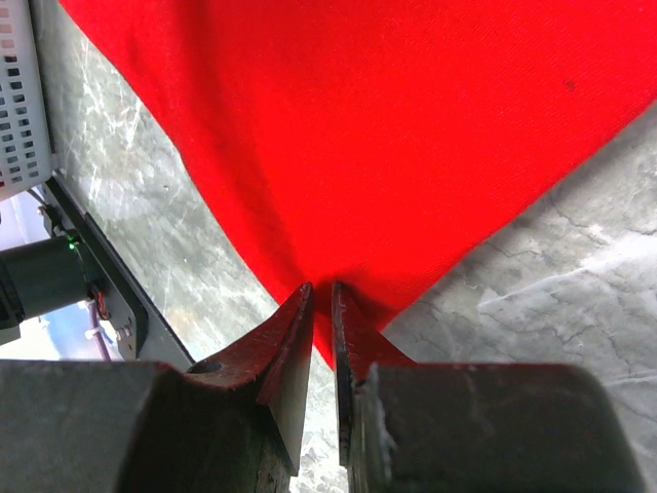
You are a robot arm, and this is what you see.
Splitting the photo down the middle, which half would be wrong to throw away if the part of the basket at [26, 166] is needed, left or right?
Left
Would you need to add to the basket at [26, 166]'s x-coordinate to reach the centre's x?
Yes
